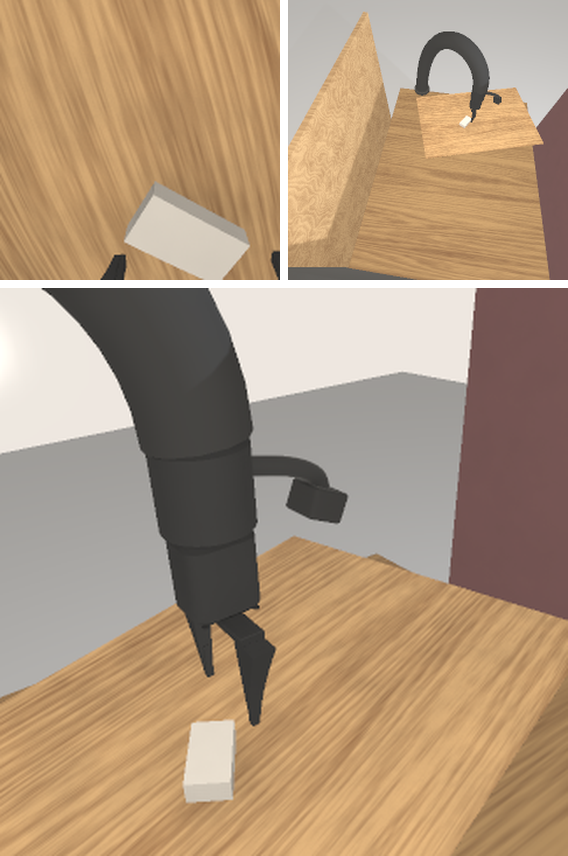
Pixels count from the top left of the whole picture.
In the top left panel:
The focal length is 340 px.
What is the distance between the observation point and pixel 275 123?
18.1cm

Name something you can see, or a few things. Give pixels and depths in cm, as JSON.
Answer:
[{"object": "block", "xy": [187, 235], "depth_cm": 18.5}]

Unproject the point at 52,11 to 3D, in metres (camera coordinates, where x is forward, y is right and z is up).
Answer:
(0.176, -0.049, 0.072)

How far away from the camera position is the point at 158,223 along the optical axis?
0.185 meters

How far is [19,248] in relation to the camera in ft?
0.729

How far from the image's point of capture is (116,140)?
193 mm

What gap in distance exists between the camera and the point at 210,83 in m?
0.179

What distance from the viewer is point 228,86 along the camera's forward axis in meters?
0.179

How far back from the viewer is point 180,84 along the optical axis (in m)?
0.181

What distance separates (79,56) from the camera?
182mm

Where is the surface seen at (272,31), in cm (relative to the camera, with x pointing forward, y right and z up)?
(16.8, 7.0, 6.1)
